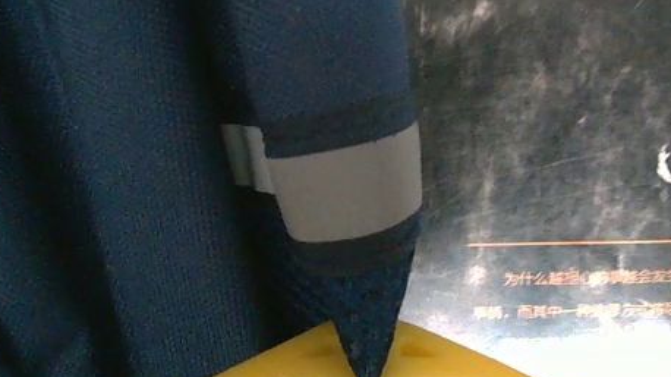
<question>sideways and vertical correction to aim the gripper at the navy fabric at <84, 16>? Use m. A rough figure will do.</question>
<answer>left by 0.05 m, up by 0.05 m</answer>
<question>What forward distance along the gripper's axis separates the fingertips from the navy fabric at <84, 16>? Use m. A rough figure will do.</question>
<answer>around 0.02 m</answer>
